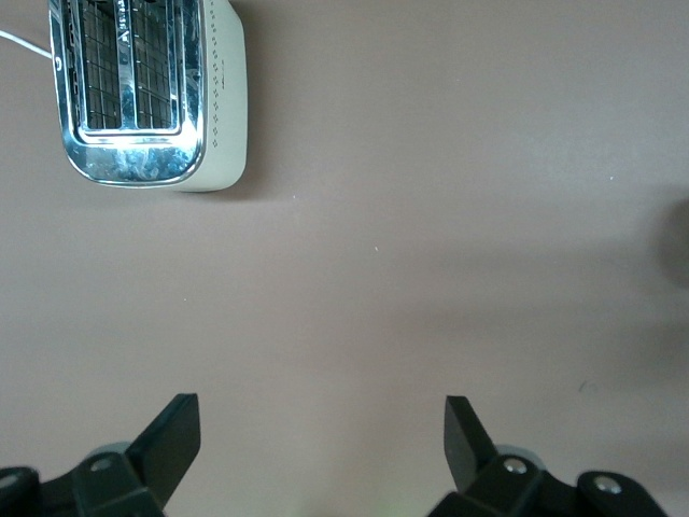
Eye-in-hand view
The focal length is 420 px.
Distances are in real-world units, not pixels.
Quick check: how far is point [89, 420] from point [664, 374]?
89 cm

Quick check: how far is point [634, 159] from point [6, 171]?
90 cm

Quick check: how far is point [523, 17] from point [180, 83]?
45 cm

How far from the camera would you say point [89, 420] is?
66 cm

